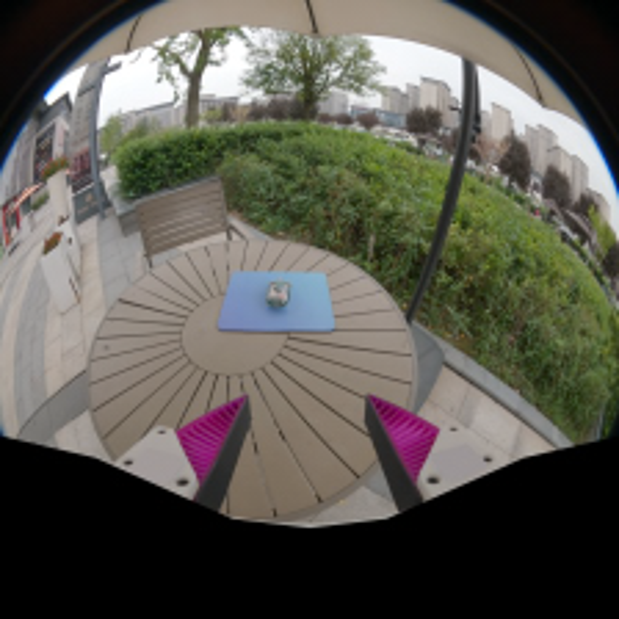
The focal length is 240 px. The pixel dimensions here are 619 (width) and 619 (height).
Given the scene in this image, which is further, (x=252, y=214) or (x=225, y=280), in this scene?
(x=252, y=214)

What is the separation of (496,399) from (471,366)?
0.330 metres

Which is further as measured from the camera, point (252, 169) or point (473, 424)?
point (252, 169)

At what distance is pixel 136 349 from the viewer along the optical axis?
0.439 meters

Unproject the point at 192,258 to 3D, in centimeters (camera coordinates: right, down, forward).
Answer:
(-38.0, -16.2, 70.4)

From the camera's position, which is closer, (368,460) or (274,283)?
(368,460)

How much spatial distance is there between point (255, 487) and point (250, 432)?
99 mm

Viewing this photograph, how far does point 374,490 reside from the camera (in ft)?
2.879

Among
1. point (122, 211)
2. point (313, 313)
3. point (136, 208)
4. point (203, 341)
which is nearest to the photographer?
point (203, 341)

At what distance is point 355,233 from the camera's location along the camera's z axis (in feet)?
6.324

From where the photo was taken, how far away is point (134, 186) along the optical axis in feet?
7.448

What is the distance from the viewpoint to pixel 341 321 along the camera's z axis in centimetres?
55.2

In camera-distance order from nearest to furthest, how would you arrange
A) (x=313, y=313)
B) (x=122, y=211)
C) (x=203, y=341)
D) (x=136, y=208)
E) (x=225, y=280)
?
(x=203, y=341)
(x=313, y=313)
(x=225, y=280)
(x=136, y=208)
(x=122, y=211)

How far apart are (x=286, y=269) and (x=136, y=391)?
504 millimetres

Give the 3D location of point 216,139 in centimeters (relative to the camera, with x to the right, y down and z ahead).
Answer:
(-135.4, -246.2, 267.3)

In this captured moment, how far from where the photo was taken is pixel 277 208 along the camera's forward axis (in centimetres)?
237.9

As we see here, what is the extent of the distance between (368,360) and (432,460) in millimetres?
410

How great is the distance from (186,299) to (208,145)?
333.4cm

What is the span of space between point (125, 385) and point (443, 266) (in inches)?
67.89

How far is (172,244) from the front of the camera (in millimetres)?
1046

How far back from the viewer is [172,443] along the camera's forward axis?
8.4 centimetres

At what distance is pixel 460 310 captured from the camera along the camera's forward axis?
1442mm

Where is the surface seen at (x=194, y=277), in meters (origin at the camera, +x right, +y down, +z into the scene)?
(-0.328, -0.088, 0.632)
